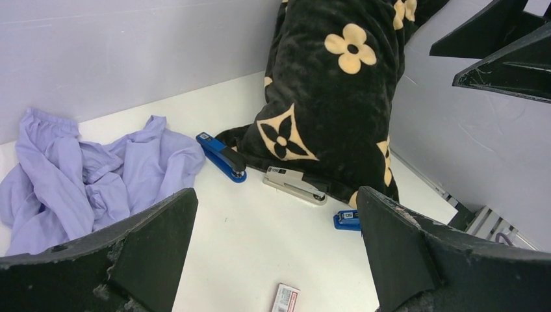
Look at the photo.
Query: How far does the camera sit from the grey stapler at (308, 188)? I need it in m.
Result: approx. 0.621 m
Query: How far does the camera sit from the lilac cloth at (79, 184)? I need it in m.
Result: approx. 0.472 m
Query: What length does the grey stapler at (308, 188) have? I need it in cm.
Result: approx. 13.9 cm
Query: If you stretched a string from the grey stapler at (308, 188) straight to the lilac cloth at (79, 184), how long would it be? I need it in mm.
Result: approx. 431 mm
